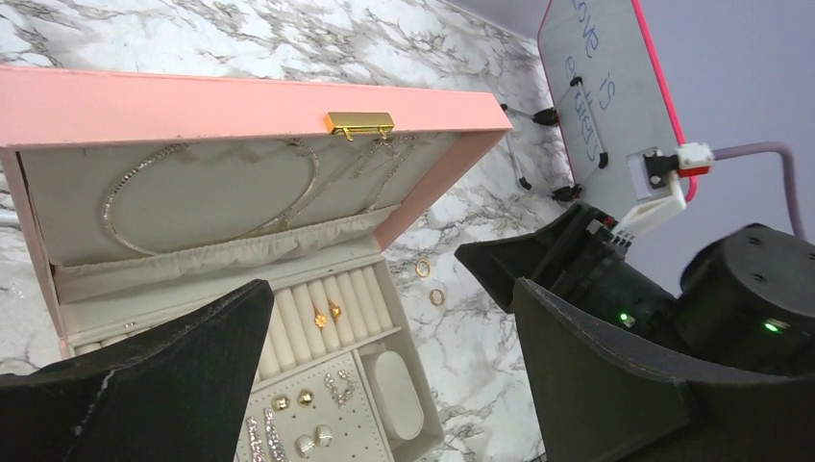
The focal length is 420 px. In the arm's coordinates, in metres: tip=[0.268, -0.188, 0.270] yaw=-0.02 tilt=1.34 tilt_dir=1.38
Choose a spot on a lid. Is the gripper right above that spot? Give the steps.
Lid: pixel (165, 166)
Where the gripper would land: (213, 360)
Error right in the image ~ -0.075 m
Error up in the image ~ 0.052 m
Image right, in the arm's axes = (cos(yaw), sin(yaw)) = (cos(-0.02), sin(-0.02)) = (1.000, -0.020)
Image up, in the arm's axes = (-sin(yaw), cos(yaw)) = (0.020, 1.000)
Move = error right * image right + error up * image up = -0.075 * (1.000, -0.020) + 0.052 * (0.020, 1.000) = (-0.074, 0.053) m
Target = tip + move = (0.268, -0.188) + (-0.074, 0.053) = (0.194, -0.135) m
Distance to move = sqrt((-0.074)**2 + 0.053**2) = 0.091 m
Lined up (within 0.02 m)? 0.091 >= 0.02, so no
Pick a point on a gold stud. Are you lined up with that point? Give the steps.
Gold stud: pixel (307, 395)
Where the gripper would land: (213, 360)
Error right in the image ~ 0.051 m
Error up in the image ~ -0.028 m
Image right, in the arm's axes = (cos(yaw), sin(yaw)) = (cos(-0.02), sin(-0.02)) = (1.000, -0.020)
Image up, in the arm's axes = (-sin(yaw), cos(yaw)) = (0.020, 1.000)
Move = error right * image right + error up * image up = 0.051 * (1.000, -0.020) + (-0.028) * (0.020, 1.000) = (0.050, -0.029) m
Target = tip + move = (0.268, -0.188) + (0.050, -0.029) = (0.318, -0.217) m
Distance to move = sqrt(0.050**2 + (-0.029)**2) = 0.058 m
Lined up (within 0.02 m)? 0.058 >= 0.02, so no
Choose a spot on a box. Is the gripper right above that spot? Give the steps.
Box: pixel (199, 185)
Where the gripper would land: (213, 360)
Error right in the image ~ -0.059 m
Error up in the image ~ 0.056 m
Image right, in the arm's axes = (cos(yaw), sin(yaw)) = (cos(-0.02), sin(-0.02)) = (1.000, -0.020)
Image up, in the arm's axes = (-sin(yaw), cos(yaw)) = (0.020, 1.000)
Move = error right * image right + error up * image up = -0.059 * (1.000, -0.020) + 0.056 * (0.020, 1.000) = (-0.058, 0.057) m
Target = tip + move = (0.268, -0.188) + (-0.058, 0.057) = (0.210, -0.131) m
Distance to move = sqrt((-0.058)**2 + 0.057**2) = 0.081 m
Lined up (within 0.02 m)? 0.081 >= 0.02, so no
